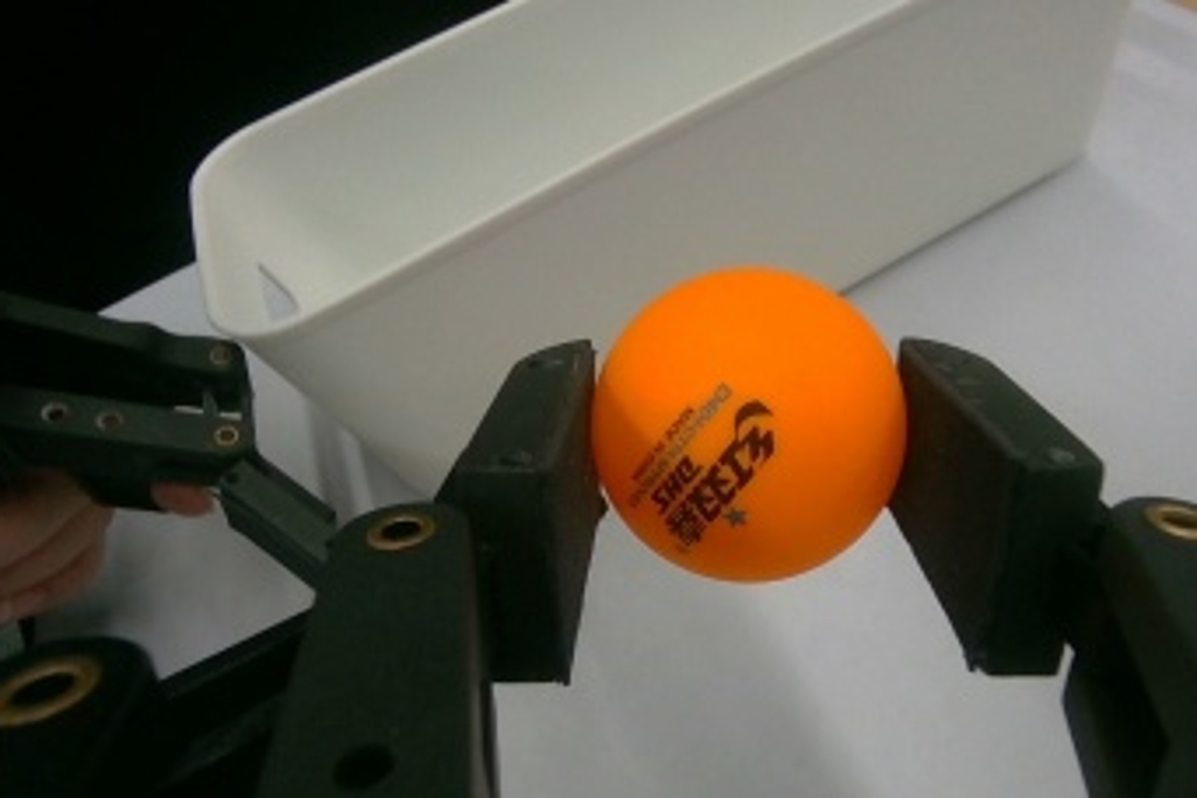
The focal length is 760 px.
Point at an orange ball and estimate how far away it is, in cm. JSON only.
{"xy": [747, 414], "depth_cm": 8.7}
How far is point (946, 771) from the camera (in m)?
0.17
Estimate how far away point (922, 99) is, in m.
0.21
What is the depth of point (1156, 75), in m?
0.30
